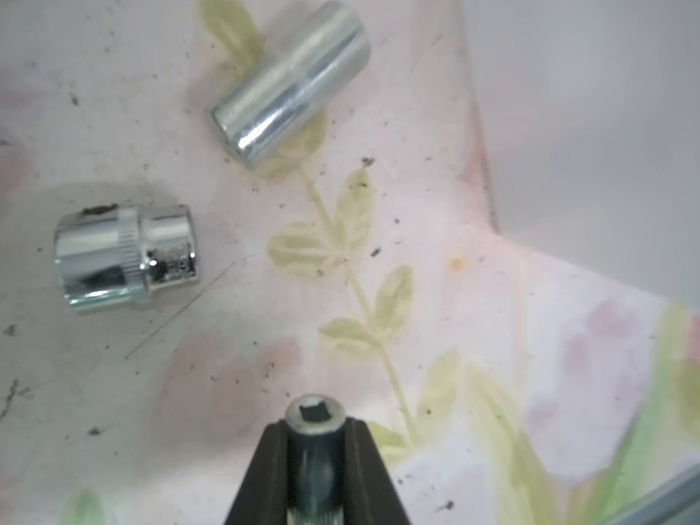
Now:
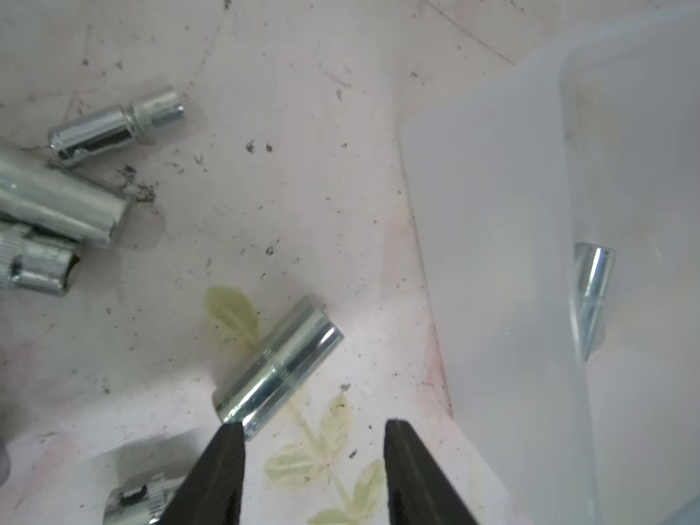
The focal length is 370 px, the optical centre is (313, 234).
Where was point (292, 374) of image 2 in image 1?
[313, 83]
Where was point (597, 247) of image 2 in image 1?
hidden
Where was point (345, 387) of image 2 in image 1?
[367, 161]
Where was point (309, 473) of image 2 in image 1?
[323, 265]
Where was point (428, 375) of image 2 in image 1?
[466, 168]
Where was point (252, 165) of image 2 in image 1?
out of view
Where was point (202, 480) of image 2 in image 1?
on the gripper
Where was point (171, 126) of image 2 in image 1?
out of view
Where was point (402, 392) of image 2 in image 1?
[436, 184]
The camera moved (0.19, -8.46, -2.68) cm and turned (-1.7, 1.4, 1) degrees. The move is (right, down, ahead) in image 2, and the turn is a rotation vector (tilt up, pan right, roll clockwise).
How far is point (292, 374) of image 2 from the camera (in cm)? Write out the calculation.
Same point in image 1: (313, 83)
Lens distortion: small, but non-square pixels can throw off triangulation
Depth by eye ≈ 12.5 cm
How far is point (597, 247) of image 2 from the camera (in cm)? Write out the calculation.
Same point in image 1: hidden, so can't triangulate
Depth by eye ≈ 17.2 cm
